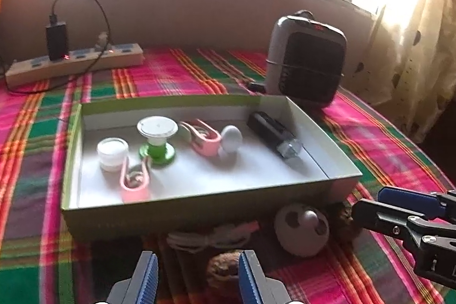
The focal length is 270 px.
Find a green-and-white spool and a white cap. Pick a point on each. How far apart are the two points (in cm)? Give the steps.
Green-and-white spool: pixel (157, 141), depth ≈ 22.1 cm
White cap: pixel (113, 154), depth ≈ 21.2 cm
Gap across the image ≈ 3.8 cm
Depth gap = 22.1 − 21.2 = 0.9 cm
Total distance = √(gap across the image² + depth gap²) = √(3.8² + 0.9²) = 3.9 cm
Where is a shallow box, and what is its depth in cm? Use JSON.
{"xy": [154, 216], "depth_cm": 16.4}
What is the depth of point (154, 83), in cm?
36.7
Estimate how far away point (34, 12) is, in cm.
39.8
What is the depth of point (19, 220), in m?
0.17
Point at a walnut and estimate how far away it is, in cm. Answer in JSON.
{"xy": [225, 269], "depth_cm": 14.5}
